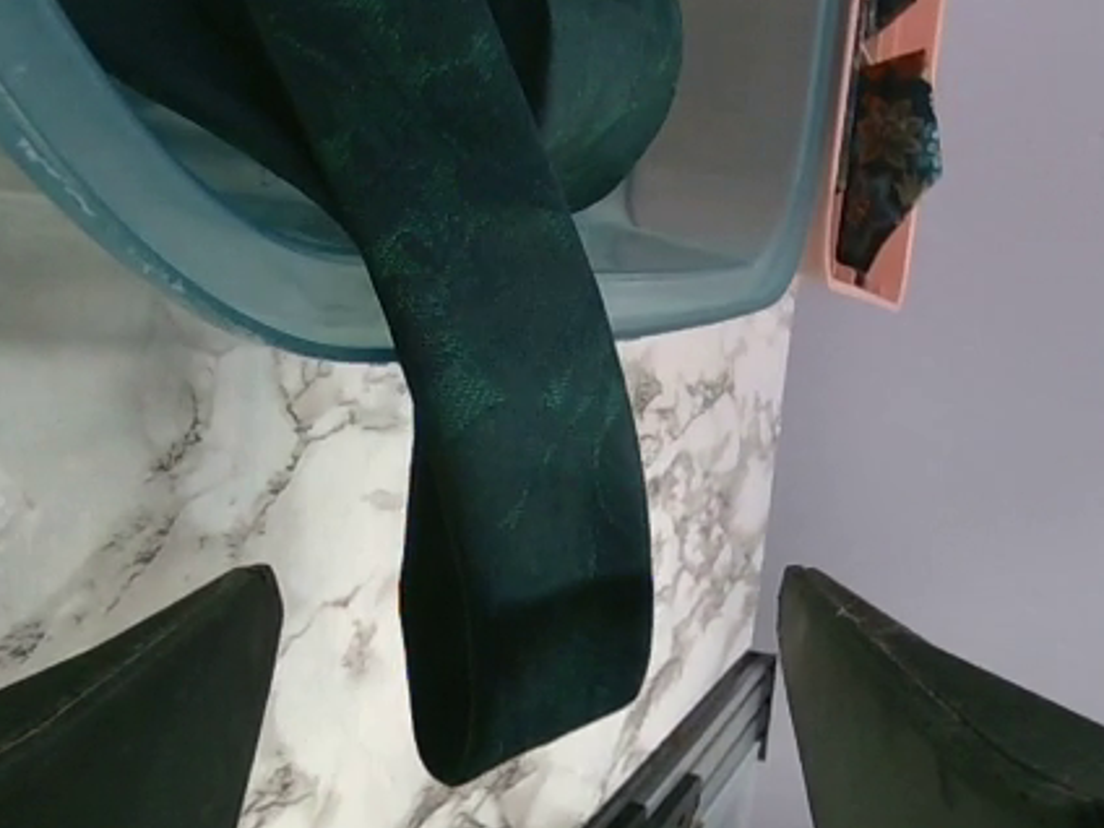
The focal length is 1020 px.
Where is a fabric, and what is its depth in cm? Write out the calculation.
Position in the image: (897, 162)
Opposite edges: (884, 243), (905, 57)
Apparent size = √((905 − 884)² + (243 − 57)²) = 187 px
Physical size ≈ 8.6 cm
Distance = focal length × physical size / apparent size = 1020 × 8.6 / 187 = 46.9 cm
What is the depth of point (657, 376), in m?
0.49
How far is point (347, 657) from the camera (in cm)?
27.8
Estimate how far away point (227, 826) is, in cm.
13.0
